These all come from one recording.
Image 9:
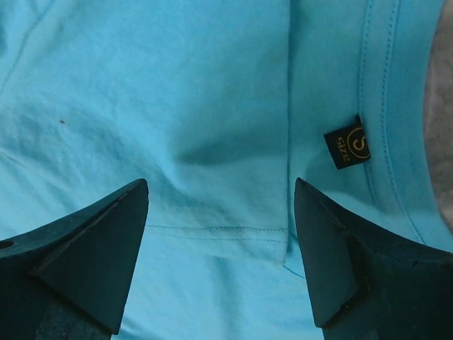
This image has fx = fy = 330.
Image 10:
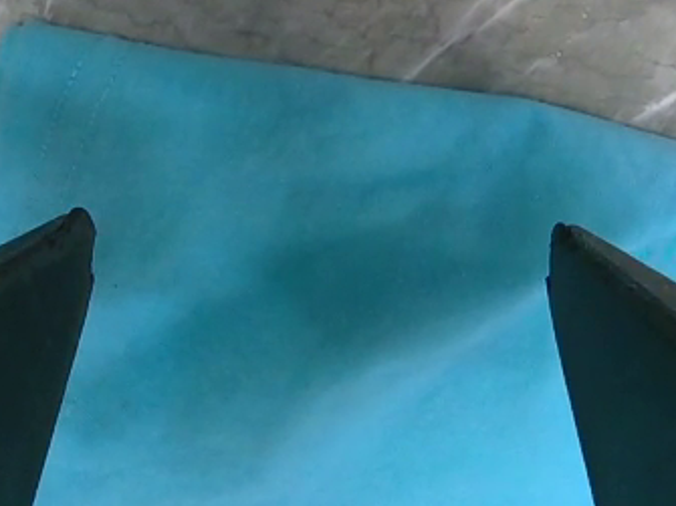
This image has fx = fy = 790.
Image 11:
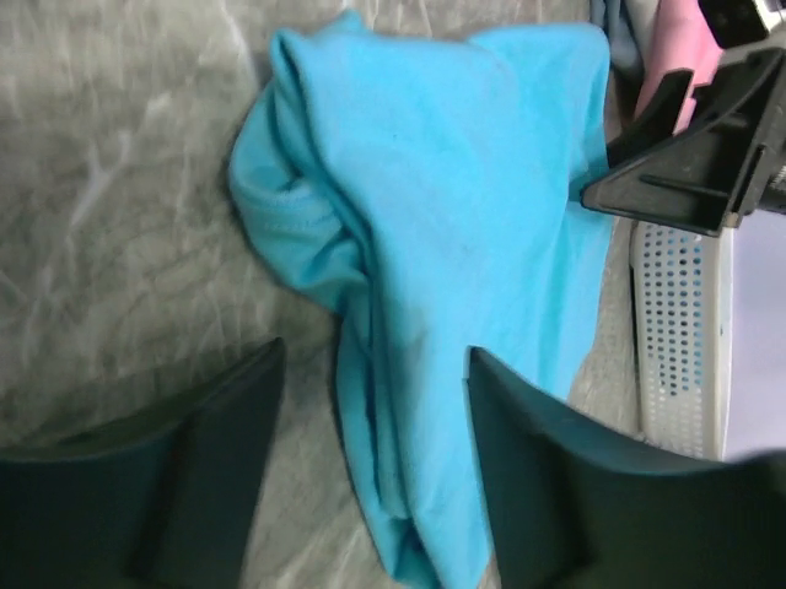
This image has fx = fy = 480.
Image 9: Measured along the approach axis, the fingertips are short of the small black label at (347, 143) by 0.3 inches.
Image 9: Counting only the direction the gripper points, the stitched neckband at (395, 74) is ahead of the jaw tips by 0.7 inches.
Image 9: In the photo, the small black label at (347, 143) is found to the right of the gripper.
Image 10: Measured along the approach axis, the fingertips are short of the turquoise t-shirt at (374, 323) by 0.4 inches.
